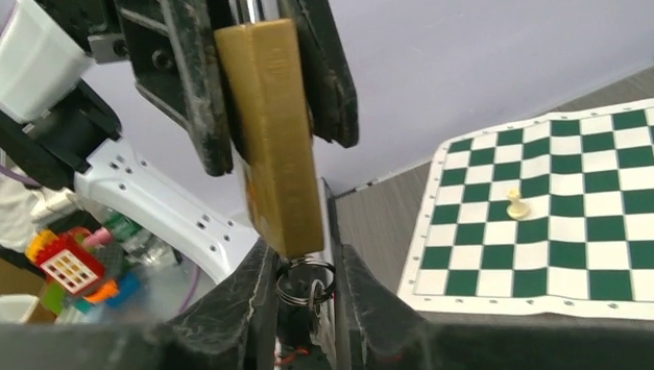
d(the surface at (216,220), the surface at (240,226)) (cm):
2.7
the surface at (274,31) depth (from camera) (cm):
8.3
distance from camera to the surface at (216,220) (cm):
46.9
farther from lens, the surface at (440,50) or the surface at (153,336):
surface at (440,50)
the surface at (178,87) range from camera (cm):
14.0
camera depth of the surface at (240,226) (cm):
48.0
the surface at (332,27) depth (cm):
9.3
